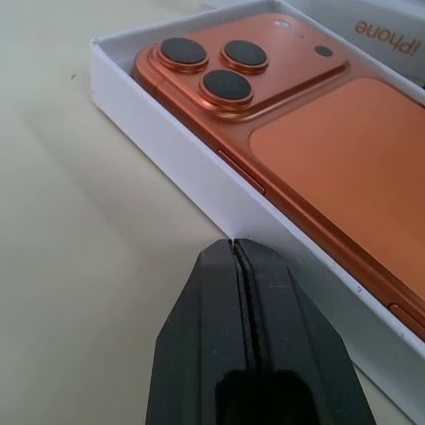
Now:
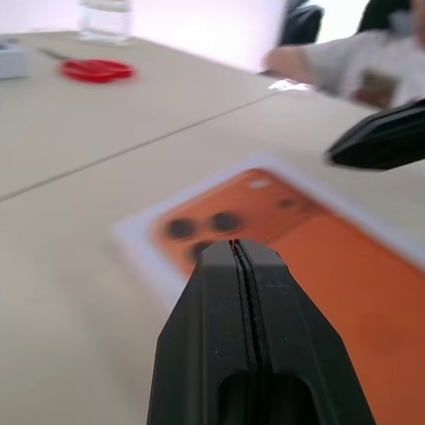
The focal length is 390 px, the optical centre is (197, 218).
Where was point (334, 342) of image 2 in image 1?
on the gripper
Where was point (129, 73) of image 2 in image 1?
out of view
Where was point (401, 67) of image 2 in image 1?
out of view
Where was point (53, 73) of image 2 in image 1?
out of view
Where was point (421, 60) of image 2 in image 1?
out of view
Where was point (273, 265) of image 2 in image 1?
on the gripper
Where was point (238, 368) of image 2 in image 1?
on the gripper
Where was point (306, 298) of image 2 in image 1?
on the gripper
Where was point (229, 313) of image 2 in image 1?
on the gripper
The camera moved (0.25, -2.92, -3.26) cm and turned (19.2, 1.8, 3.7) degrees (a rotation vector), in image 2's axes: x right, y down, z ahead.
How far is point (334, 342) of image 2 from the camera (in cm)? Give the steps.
Match in image 1: it moves with the camera, so can't triangulate
Depth by eye ≈ 6.3 cm
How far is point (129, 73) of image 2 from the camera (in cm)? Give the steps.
Match in image 1: out of view, so can't triangulate
Depth by eye ≈ 47.5 cm
